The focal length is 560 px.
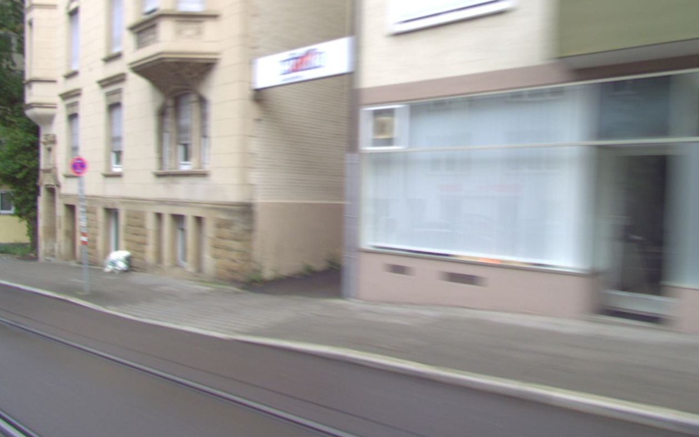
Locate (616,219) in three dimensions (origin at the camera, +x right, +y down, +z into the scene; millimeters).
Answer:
(3796, 5, 7843)

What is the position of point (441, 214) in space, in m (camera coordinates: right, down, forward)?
(1.48, -0.07, 8.93)

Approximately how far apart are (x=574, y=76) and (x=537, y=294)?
2921mm

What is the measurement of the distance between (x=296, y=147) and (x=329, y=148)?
3.60 ft

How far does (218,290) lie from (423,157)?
572 centimetres

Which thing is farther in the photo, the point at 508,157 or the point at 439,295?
the point at 439,295

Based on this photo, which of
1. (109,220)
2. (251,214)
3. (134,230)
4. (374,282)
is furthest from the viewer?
(109,220)

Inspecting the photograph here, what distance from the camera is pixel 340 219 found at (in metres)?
14.6

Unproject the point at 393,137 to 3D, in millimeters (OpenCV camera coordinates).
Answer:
(774, -1375, 9645)

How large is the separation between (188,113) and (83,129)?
7069mm

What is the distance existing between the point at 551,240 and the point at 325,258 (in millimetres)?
7283

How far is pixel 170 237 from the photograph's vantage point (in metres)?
14.7

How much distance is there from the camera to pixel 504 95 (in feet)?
26.9

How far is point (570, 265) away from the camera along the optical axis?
771 cm

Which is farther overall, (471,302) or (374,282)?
(374,282)

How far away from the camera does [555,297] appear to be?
754cm

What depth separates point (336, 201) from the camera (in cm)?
1457

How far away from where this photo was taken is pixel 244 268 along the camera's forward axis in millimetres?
12408

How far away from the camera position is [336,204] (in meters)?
14.4

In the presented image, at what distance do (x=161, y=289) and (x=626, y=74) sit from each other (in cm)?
1033

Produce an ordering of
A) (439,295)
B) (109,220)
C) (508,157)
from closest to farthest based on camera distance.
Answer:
1. (508,157)
2. (439,295)
3. (109,220)

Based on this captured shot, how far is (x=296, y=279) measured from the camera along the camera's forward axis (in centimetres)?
1313
